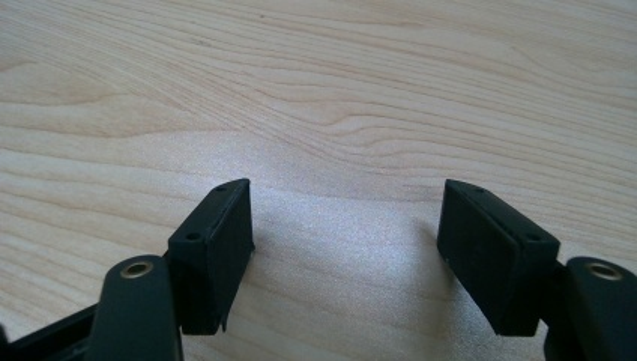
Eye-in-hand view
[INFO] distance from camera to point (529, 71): 147 millimeters
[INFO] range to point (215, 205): 77 millimeters
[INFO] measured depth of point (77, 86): 142 millimeters
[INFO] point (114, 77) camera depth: 145 millimeters
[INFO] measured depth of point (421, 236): 107 millimeters
